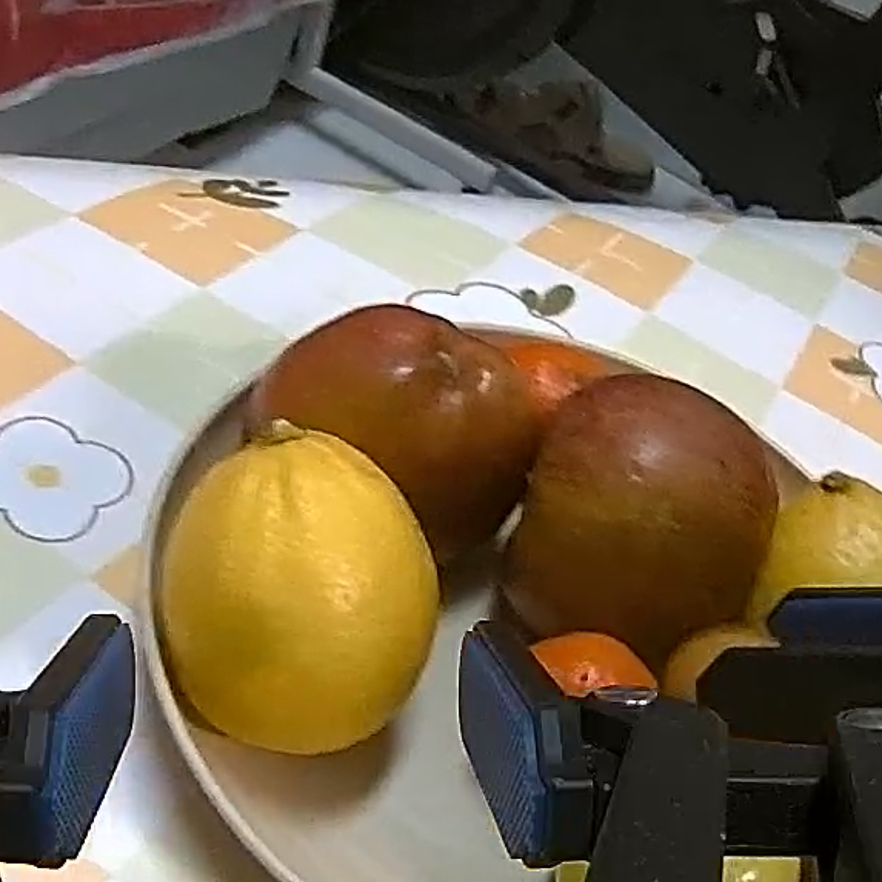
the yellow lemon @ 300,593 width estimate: 5.6 centimetres
